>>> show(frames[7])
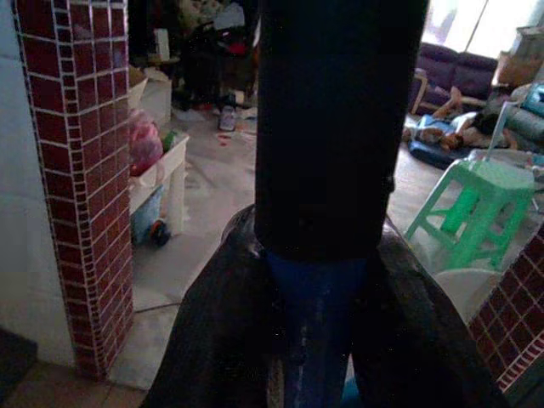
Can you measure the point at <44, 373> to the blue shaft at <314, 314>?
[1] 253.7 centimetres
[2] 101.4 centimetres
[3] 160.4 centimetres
[2] 101.4 centimetres
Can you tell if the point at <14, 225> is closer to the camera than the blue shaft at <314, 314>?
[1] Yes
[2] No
[2] No
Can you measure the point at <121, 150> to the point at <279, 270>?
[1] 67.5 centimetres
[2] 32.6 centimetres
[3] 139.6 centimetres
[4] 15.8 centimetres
[1] 67.5 centimetres
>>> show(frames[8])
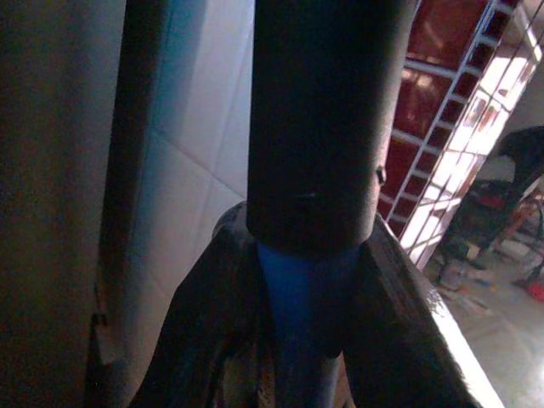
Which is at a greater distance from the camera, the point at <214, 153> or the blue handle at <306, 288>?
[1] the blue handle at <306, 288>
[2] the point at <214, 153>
[2] the point at <214, 153>
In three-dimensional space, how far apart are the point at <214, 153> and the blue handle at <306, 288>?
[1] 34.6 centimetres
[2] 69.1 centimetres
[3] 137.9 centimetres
[1] 34.6 centimetres
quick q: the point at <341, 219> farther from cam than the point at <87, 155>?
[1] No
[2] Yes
[1] No
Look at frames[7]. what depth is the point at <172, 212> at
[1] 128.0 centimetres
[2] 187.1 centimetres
[1] 128.0 centimetres
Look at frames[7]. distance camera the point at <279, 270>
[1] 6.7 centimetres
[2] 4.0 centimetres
[1] 6.7 centimetres
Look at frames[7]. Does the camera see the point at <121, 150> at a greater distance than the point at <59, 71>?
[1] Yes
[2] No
[1] Yes
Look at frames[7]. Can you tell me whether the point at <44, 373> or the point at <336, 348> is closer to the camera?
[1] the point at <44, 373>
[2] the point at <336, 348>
[2] the point at <336, 348>
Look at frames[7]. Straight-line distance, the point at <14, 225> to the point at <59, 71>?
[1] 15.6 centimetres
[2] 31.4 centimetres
[2] 31.4 centimetres
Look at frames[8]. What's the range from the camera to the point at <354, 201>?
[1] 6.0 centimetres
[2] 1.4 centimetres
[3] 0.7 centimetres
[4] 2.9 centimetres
[1] 6.0 centimetres
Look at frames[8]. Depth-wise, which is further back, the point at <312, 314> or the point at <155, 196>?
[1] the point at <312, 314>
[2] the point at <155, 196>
[2] the point at <155, 196>
